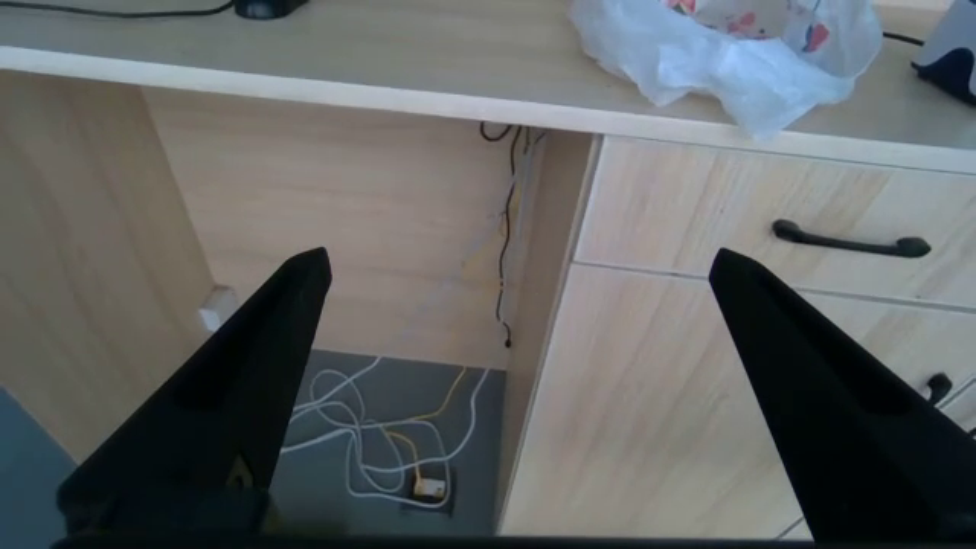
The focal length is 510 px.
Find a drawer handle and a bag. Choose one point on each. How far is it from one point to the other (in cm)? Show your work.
Drawer handle: at (909, 249), depth ≈ 44.8 cm
Bag: at (773, 54), depth ≈ 36.9 cm
Gap across the image ≈ 21.1 cm
Depth gap = 44.8 - 36.9 = 7.9 cm
Straight-line distance = sqrt(gap across the image^2 + depth gap^2) = sqrt(21.1^2 + 7.9^2) = 22.5 cm
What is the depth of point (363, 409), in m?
1.249
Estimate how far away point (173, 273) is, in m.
1.059
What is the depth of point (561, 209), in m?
0.571
